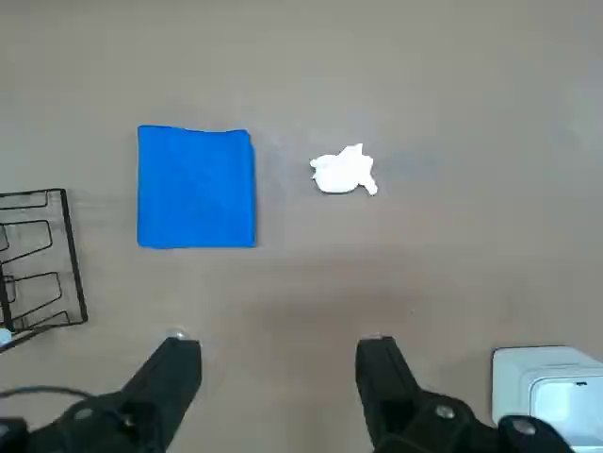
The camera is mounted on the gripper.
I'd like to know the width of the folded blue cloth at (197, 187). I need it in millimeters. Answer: Probably around 185 mm.
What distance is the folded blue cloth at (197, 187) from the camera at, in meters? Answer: I'd estimate 0.565 m.
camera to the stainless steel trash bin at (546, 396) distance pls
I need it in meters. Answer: That's 0.554 m.
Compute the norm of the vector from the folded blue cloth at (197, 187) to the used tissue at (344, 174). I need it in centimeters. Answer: It's about 23.0 cm.
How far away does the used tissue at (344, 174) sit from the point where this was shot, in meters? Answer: Looks like 0.577 m.
